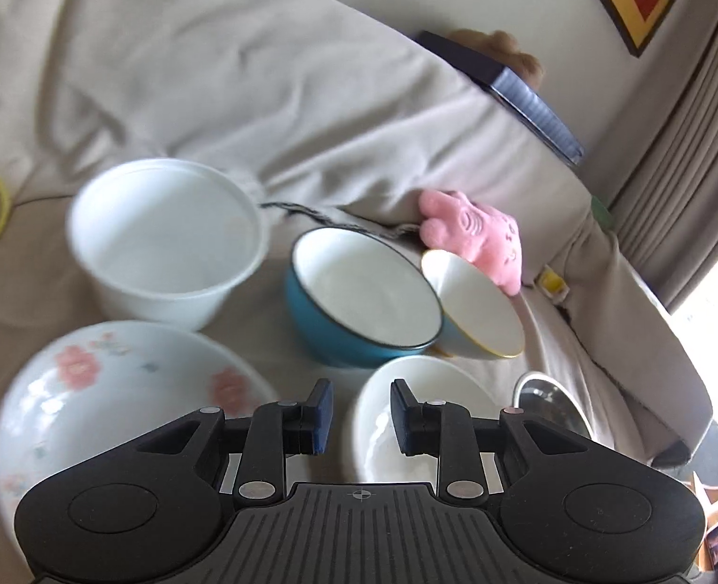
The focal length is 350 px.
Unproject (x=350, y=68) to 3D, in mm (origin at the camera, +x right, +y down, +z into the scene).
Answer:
(-10, -277, 375)

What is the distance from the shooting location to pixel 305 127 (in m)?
0.406

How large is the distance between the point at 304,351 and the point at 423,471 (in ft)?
0.477

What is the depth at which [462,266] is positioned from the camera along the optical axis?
434 millimetres

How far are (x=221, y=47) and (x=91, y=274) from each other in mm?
292

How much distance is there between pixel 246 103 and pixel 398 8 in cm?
41.7

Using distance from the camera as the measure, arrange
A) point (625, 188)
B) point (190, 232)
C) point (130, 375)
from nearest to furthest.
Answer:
point (130, 375) → point (190, 232) → point (625, 188)

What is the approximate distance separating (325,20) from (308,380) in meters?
0.391

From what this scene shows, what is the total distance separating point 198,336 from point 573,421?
0.424 metres

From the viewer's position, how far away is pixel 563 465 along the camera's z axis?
0.058 metres

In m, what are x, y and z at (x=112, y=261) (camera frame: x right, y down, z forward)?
(-0.211, -0.028, 0.249)

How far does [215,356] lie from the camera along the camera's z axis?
0.218 meters

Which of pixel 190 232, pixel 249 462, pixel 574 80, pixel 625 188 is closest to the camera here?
pixel 249 462

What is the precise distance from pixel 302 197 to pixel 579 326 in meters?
0.698

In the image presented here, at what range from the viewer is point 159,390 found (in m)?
0.197

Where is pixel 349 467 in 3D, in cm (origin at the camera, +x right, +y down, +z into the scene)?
(-0.6, 9.8, 18.2)

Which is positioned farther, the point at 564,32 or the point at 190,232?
the point at 564,32

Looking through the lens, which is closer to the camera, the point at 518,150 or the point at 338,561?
the point at 338,561

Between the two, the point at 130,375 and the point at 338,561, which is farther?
the point at 130,375

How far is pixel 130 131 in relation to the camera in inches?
12.45

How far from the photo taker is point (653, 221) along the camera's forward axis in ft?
2.579

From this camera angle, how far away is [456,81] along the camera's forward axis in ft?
1.433

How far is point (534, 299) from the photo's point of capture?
699 mm
